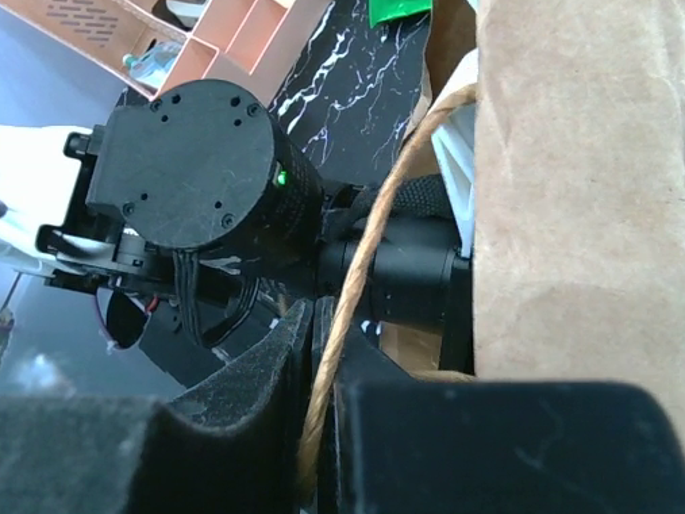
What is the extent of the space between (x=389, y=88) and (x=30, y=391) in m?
0.634

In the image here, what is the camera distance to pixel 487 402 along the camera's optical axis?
0.111 ft

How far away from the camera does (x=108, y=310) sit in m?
0.673

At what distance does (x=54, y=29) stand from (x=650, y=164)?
30.95 inches

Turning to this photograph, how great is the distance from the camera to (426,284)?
0.203m

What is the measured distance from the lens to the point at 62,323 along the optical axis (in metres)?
0.732

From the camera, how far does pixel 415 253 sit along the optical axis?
0.204m

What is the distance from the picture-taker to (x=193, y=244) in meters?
0.154

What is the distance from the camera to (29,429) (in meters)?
0.032

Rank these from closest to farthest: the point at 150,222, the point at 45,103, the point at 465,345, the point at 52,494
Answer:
the point at 52,494
the point at 150,222
the point at 465,345
the point at 45,103

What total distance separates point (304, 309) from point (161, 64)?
0.655 meters

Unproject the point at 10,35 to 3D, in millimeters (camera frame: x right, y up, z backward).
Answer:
(-445, 296, -700)

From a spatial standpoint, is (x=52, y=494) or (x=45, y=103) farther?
(x=45, y=103)

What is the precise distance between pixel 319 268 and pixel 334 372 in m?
0.129

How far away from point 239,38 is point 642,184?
53.3 cm

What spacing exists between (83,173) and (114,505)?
23.9 centimetres

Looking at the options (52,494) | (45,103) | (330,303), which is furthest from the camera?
(45,103)

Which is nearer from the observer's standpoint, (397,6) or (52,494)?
(52,494)

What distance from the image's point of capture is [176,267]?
0.236 m

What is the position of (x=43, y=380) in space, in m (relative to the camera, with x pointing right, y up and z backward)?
(-0.406, -0.168, -0.722)

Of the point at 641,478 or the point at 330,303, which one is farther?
the point at 330,303

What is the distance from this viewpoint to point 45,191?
0.234 meters

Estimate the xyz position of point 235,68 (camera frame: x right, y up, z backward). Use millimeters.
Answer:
(-110, 194, -543)
